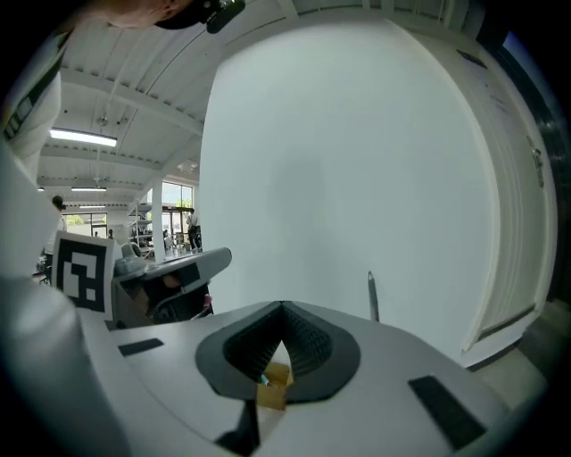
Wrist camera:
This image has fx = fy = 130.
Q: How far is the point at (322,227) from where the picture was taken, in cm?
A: Depth: 44.8 cm.
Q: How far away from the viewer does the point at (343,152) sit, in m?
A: I'd estimate 0.401 m.
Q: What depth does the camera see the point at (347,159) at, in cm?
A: That's 39.8 cm.
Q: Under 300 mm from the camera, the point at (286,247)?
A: no
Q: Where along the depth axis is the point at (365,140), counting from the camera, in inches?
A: The depth is 14.5 in.
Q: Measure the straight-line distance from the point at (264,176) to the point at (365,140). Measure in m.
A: My estimate is 0.397 m.
